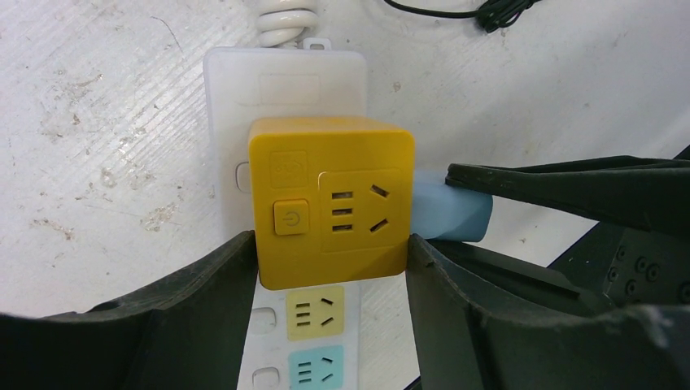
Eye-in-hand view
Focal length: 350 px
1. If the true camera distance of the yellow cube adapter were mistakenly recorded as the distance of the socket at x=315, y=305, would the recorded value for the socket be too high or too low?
too low
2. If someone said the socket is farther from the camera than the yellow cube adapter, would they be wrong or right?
right
